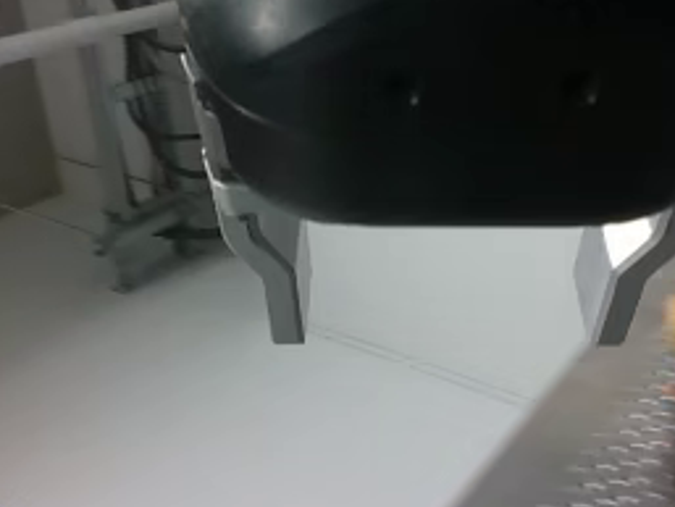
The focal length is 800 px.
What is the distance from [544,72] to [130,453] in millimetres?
1628

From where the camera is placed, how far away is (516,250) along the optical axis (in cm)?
150.4

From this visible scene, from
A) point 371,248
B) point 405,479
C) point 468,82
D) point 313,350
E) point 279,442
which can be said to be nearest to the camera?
point 468,82

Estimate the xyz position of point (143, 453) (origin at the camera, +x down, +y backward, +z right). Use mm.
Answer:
(394, -1592, -382)

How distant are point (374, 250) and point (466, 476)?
1.694 feet

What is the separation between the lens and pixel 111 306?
2112mm

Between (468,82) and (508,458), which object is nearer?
(468,82)

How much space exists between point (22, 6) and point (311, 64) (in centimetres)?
268.8

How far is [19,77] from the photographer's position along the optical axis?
8.673ft

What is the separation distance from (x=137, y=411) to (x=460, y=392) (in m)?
0.689

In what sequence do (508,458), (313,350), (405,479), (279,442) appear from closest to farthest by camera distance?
(508,458) → (405,479) → (279,442) → (313,350)

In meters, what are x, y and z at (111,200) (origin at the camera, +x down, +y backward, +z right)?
(-0.133, -2.077, -0.572)

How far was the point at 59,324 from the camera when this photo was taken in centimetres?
204.7

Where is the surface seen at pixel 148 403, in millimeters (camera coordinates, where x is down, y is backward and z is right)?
(322, -1735, -404)

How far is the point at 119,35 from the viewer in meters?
1.989

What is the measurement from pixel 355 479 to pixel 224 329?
62.4cm

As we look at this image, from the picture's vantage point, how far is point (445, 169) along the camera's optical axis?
8.7 centimetres

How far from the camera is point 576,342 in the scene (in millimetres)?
1505

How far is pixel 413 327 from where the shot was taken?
173.8 cm

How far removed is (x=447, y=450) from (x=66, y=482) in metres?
0.726

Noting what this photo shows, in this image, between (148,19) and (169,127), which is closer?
(148,19)

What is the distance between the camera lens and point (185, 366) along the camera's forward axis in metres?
1.848

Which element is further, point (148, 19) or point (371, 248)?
point (148, 19)
